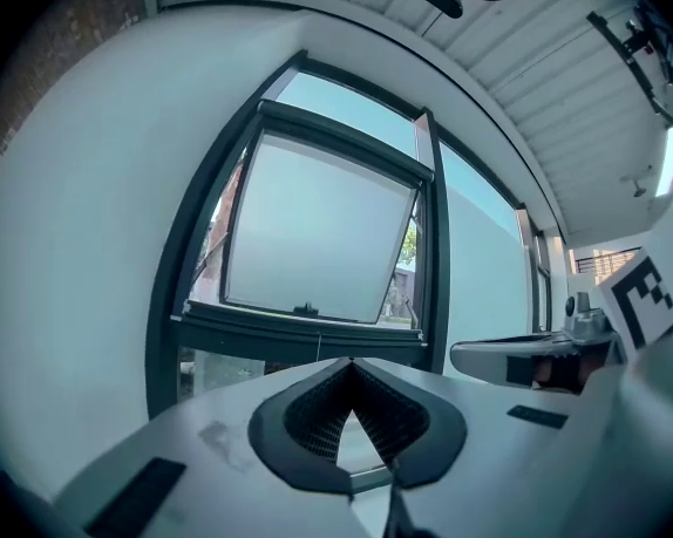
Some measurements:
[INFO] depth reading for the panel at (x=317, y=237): 808 millimeters
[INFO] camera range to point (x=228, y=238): 687 millimeters
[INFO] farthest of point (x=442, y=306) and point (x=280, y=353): point (x=442, y=306)
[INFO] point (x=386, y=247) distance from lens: 900 millimeters
